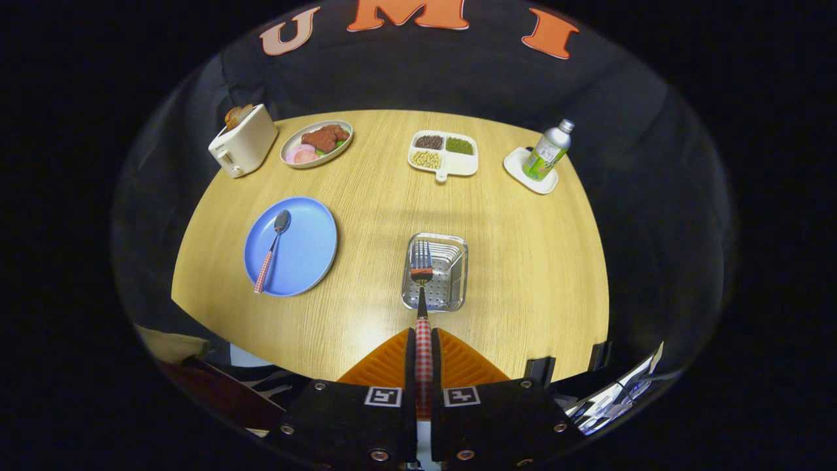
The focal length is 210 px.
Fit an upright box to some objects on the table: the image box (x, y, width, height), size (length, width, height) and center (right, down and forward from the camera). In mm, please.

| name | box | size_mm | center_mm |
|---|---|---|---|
| blue plate | [244, 197, 93, 100] | [212, 203, 20] | [-241, 15, 343] |

